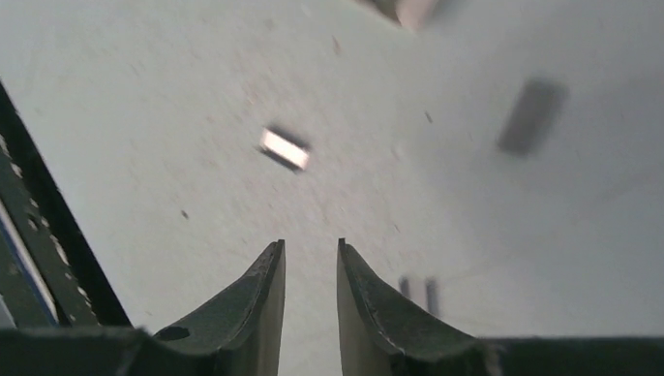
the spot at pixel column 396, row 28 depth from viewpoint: 7.1 inches
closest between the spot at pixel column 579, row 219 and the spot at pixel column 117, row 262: The spot at pixel column 579, row 219
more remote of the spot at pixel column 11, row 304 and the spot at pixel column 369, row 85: The spot at pixel column 11, row 304
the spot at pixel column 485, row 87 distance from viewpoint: 6.8 inches
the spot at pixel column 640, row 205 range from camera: 6.2 inches
